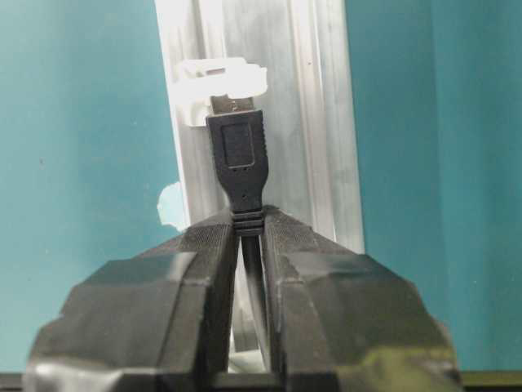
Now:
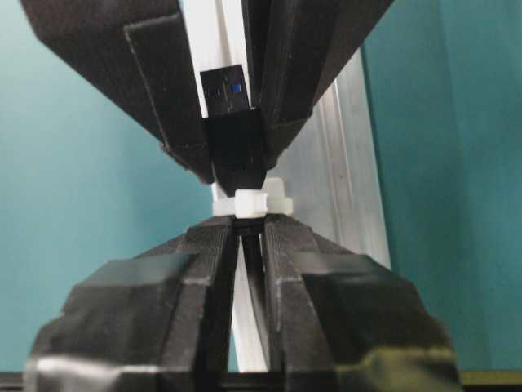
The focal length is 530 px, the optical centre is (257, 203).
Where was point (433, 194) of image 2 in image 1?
[401, 97]
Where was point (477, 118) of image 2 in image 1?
[452, 15]
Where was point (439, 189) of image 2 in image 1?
[407, 92]
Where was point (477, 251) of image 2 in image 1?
[440, 159]
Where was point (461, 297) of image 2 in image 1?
[420, 207]
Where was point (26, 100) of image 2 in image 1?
out of view
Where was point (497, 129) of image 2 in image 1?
[472, 29]
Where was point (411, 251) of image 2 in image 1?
[374, 157]
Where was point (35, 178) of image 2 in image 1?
out of view
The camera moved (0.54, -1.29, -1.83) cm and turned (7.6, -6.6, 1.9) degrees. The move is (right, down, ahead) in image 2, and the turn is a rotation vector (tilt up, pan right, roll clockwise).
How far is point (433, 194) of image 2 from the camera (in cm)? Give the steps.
Same point in image 1: (401, 97)
Lens distortion: small
Without the rotation = (401, 97) rotated by (-7.6, 6.6, -1.9) degrees = (463, 160)
Parallax in y = 160 - 194 = -34 px
Pixels from centre = 160 - 203 = -43 px
Depth = (focal length * move down - pixels from centre * move ahead) / parallax = (530 * (-1.29) - (-43) * (-1.83)) / (-34) = (-683.7 - 78.69) / (-34) = -762.39 / (-34) = 22.4 cm
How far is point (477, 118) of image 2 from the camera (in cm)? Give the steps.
Same point in image 1: (452, 15)
Lens distortion: small
Without the rotation = (452, 15) rotated by (-7.6, 6.6, -1.9) degrees = (510, 77)
Parallax in y = 77 - 118 = -41 px
Pixels from centre = 77 - 203 = -126 px
Depth = (focal length * move down - pixels from centre * move ahead) / parallax = (530 * (-1.29) - (-126) * (-1.83)) / (-41) = (-683.7 - 230.58) / (-41) = -914.28 / (-41) = 22.3 cm
